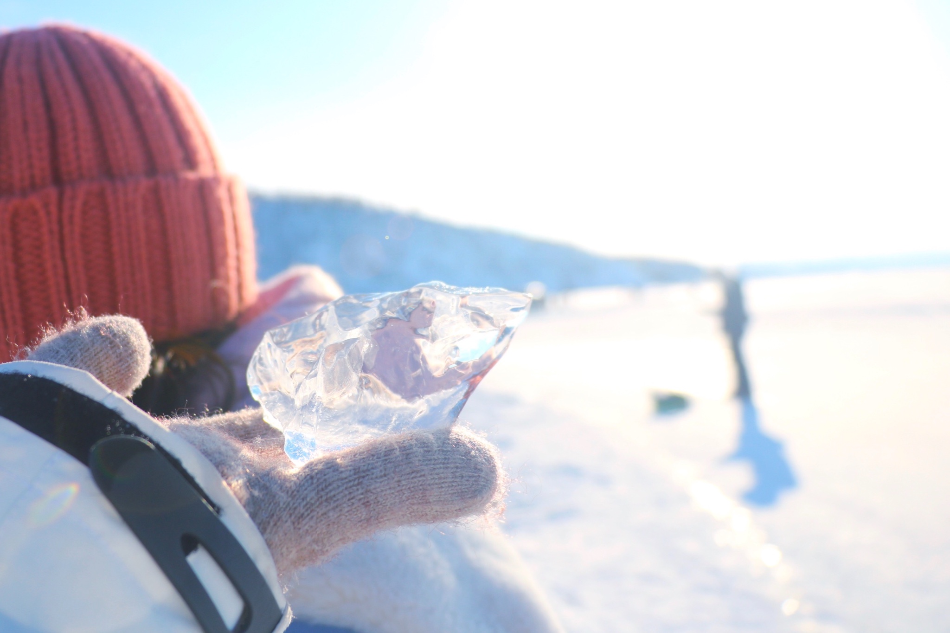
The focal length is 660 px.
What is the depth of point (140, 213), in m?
0.35
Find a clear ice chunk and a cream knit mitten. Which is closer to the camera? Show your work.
Clear ice chunk: at (380, 363), depth ≈ 24.1 cm
Cream knit mitten: at (317, 484), depth ≈ 20.0 cm
Comparison: 20.0 < 24.1
Closer to the camera: cream knit mitten
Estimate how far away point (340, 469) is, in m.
0.20
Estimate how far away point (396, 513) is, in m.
0.21
